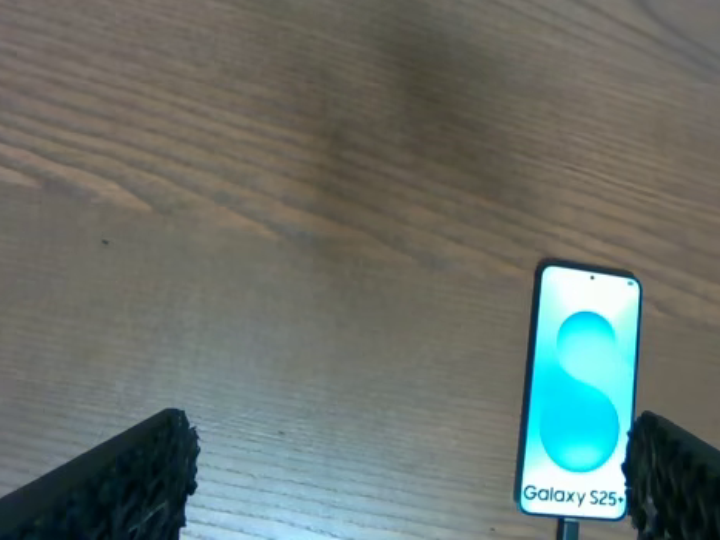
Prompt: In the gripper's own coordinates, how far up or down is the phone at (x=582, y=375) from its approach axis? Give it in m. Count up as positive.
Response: -0.135

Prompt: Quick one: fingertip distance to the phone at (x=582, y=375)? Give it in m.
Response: 0.254

